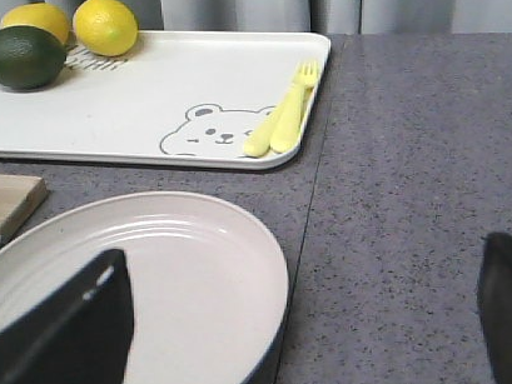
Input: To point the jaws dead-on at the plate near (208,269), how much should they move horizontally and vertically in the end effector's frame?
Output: Left by 6.5 centimeters, down by 16.5 centimeters
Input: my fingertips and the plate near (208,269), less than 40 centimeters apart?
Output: Yes
